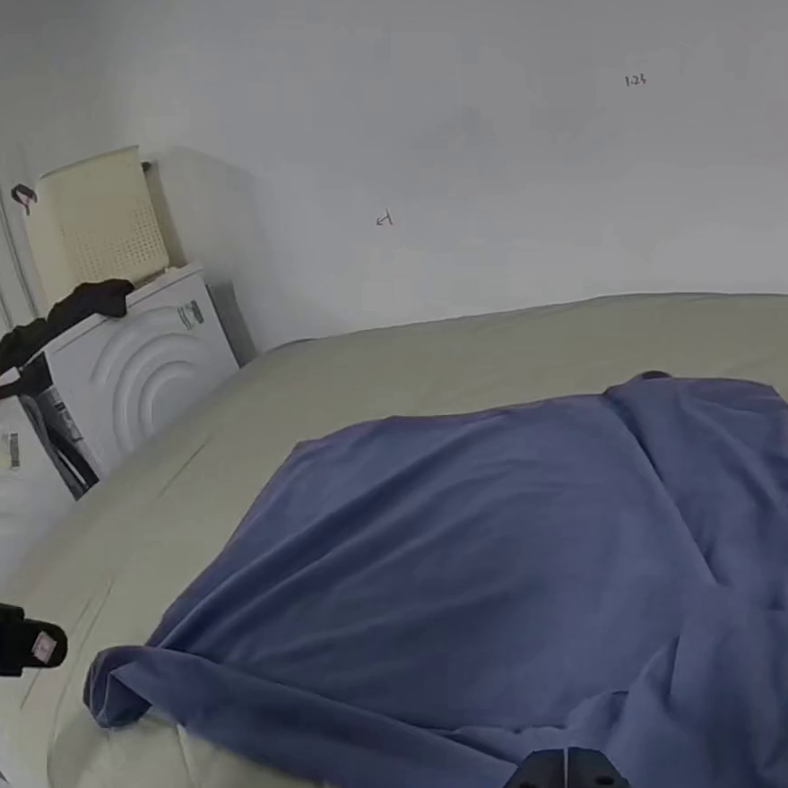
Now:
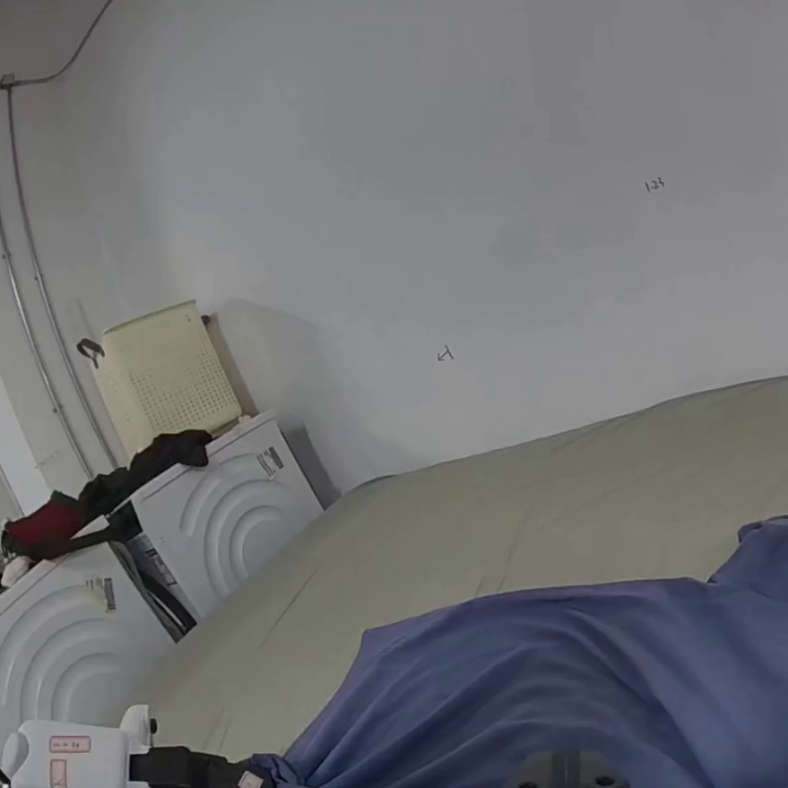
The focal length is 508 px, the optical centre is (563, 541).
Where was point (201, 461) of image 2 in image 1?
[119, 311]
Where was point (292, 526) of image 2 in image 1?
[205, 383]
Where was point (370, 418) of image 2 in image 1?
[299, 278]
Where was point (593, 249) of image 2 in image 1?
[557, 133]
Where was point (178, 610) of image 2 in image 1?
[82, 467]
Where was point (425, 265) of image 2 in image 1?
[379, 126]
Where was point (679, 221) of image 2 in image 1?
[653, 121]
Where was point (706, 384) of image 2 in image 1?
[649, 287]
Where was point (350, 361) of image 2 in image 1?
[286, 217]
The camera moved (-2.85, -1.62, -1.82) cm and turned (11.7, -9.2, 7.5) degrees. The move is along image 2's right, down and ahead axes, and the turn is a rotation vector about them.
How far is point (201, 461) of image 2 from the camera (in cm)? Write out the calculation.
Same point in image 1: (119, 311)
Lens distortion: too large to triangulate
Estimated depth ≈ 110.8 cm
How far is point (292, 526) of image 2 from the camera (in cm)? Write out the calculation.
Same point in image 1: (205, 383)
Lens distortion: too large to triangulate
Estimated depth ≈ 138.2 cm
